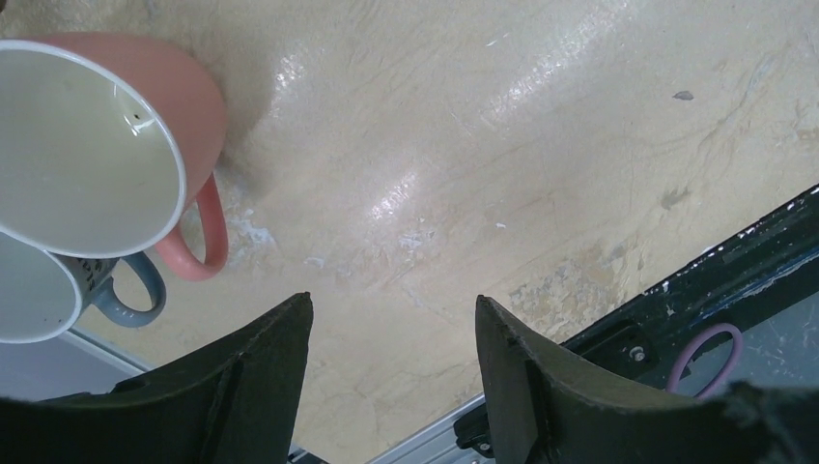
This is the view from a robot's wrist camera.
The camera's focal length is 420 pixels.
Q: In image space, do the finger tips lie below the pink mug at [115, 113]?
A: Yes.
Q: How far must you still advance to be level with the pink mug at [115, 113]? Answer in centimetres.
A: 12.8 centimetres forward.
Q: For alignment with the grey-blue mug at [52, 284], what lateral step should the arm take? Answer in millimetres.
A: My estimate is 168 millimetres left.
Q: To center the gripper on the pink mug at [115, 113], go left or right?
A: I'd say left.
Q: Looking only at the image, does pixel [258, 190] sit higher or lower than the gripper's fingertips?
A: Pixel [258, 190] is higher in the image.
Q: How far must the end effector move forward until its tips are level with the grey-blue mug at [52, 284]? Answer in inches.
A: 1.4 inches.
